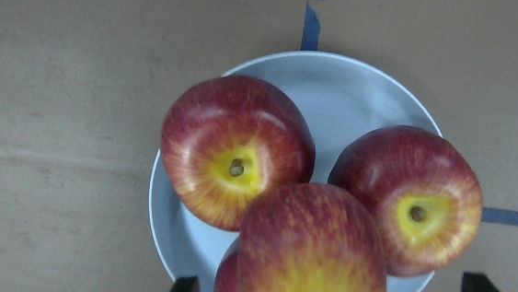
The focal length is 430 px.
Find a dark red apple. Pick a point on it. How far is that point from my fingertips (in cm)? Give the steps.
Where the fingertips would meet: pixel (328, 285), depth ≈ 16.0 cm
Dark red apple: pixel (420, 190), depth ≈ 19.7 cm
Forward = object depth − fingertip depth = 19.7 − 16.0 = 3.7 cm
Right of the fingertips ≈ 4.5 cm
Down from the fingertips ≈ -3.1 cm
Straight-line distance = √(forward² + right² + down²) = √(3.7² + 4.5² + (-3.1)²) = 6.6 cm
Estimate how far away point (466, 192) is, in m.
0.199
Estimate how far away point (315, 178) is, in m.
0.262
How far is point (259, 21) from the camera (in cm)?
25.0
